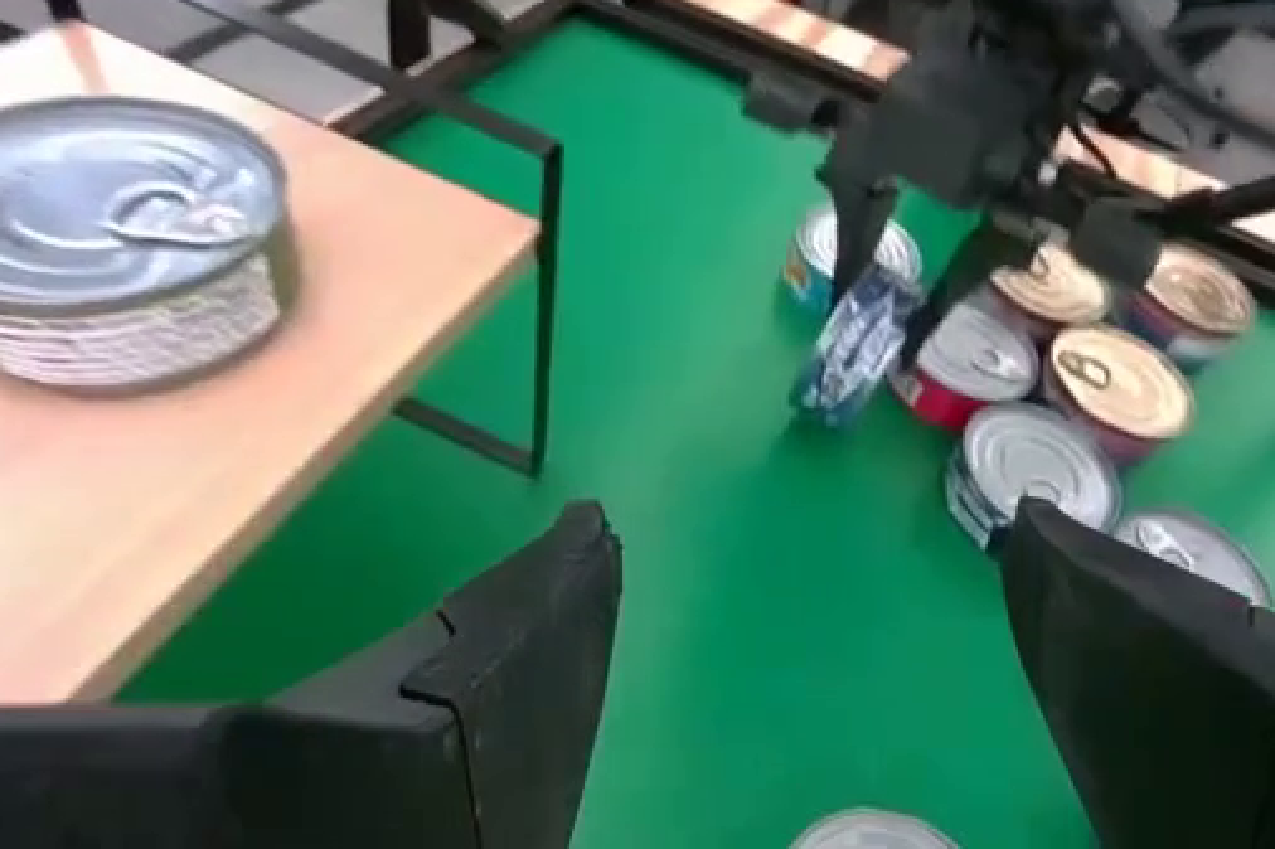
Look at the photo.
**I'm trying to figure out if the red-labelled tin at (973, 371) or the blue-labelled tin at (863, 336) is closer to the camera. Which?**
blue-labelled tin

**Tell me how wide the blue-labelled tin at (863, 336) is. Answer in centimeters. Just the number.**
3.5

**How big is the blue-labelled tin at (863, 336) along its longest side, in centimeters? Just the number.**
8.0

